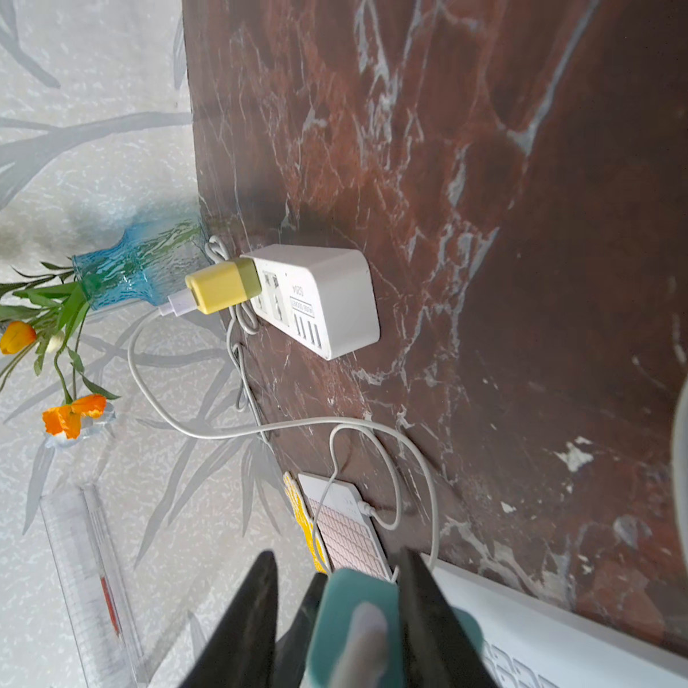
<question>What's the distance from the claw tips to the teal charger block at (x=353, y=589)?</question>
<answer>Something like 0.9 centimeters.</answer>
